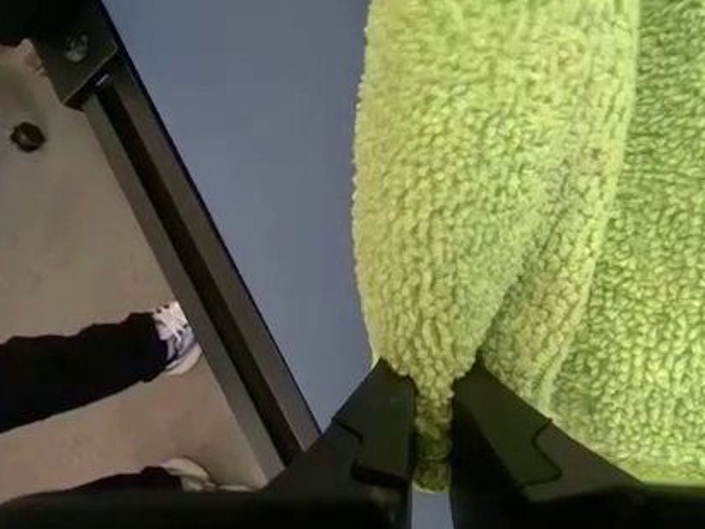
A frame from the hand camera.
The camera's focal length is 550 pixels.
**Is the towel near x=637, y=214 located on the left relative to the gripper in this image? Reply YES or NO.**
NO.

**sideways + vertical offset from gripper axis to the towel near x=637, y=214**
Right by 0.041 m; up by 0.031 m.

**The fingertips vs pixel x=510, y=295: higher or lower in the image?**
Lower.

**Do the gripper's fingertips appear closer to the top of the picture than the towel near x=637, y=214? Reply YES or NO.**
NO.

